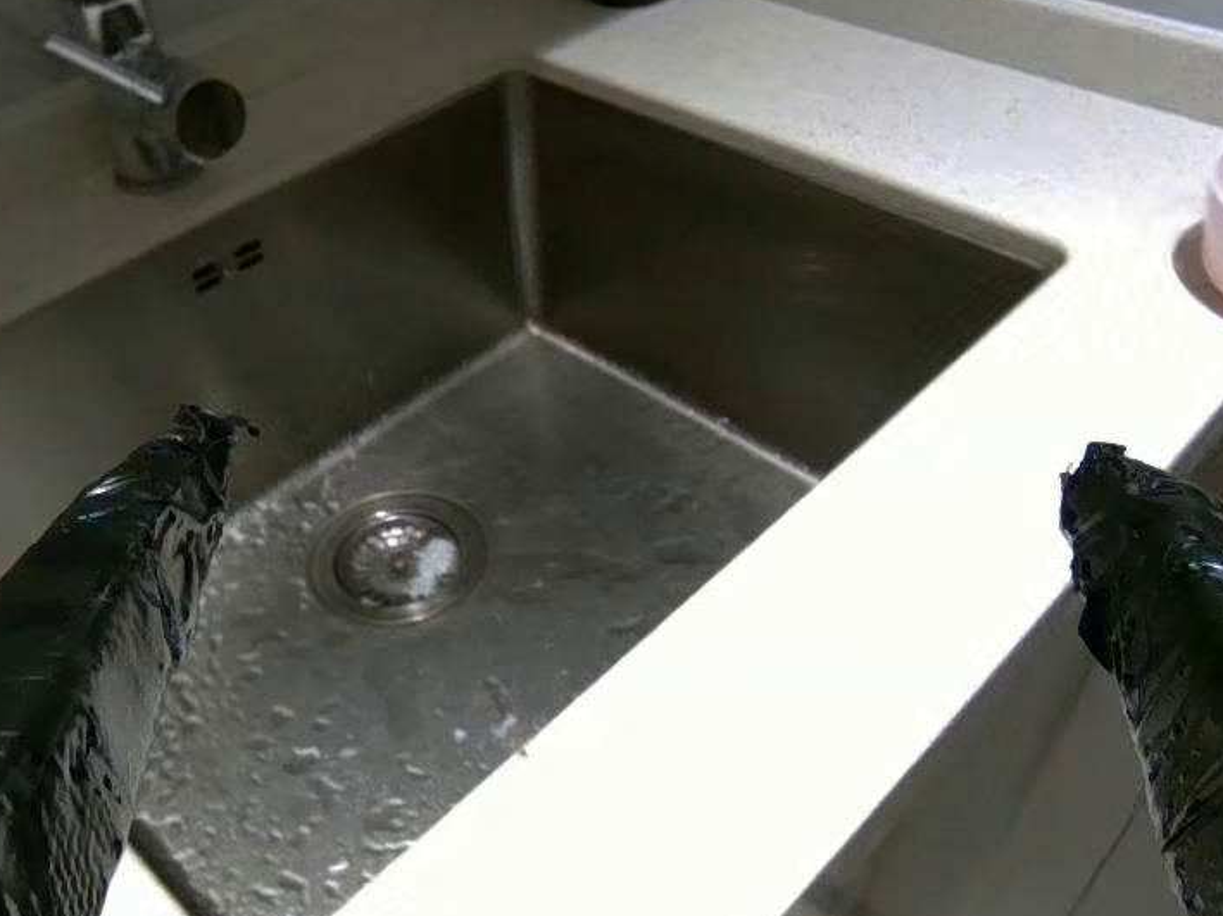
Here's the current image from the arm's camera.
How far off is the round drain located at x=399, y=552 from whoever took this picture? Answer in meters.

~0.738 meters

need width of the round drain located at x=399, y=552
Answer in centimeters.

~11.2 centimeters

